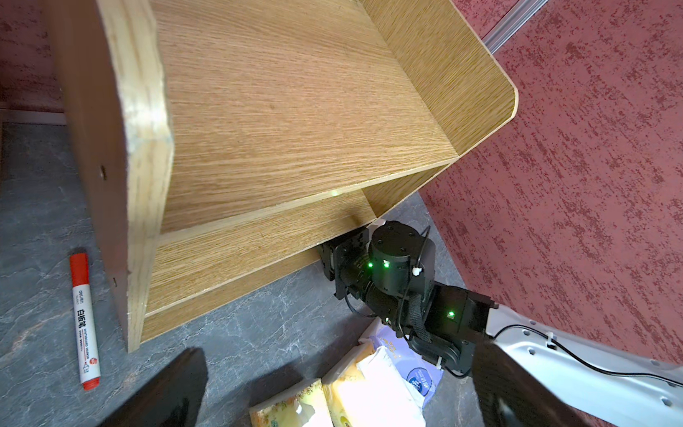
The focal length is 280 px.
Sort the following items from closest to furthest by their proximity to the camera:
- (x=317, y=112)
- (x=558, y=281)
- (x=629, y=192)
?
1. (x=317, y=112)
2. (x=629, y=192)
3. (x=558, y=281)

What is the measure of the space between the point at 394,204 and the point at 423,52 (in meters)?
0.18

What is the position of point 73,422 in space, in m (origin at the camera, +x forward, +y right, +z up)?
(0.300, -0.279, -0.203)

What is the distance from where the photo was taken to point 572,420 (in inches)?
2.55

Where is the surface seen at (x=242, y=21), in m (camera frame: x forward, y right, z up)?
(0.212, -0.077, 0.140)

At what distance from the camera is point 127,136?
67 millimetres

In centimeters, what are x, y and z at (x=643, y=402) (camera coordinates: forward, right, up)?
(23.7, 24.7, -14.4)

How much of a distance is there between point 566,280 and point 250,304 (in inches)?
27.01

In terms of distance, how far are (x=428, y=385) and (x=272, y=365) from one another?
10.46 inches

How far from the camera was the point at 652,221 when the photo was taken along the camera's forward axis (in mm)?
537

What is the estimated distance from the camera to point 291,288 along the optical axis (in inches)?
19.47

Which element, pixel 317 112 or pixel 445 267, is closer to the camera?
pixel 317 112

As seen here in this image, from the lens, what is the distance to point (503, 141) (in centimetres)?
71.2

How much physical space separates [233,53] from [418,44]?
232mm

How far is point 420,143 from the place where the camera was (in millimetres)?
286

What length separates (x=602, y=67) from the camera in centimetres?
55.7

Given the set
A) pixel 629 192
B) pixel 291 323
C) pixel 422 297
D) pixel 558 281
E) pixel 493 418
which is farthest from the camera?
pixel 558 281

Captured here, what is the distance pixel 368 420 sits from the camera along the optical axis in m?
0.41

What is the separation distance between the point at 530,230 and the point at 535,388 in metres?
0.74

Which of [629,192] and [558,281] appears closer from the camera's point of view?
[629,192]

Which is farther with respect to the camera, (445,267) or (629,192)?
(445,267)

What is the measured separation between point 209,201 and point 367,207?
30.5 cm

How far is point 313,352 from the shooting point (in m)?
0.47
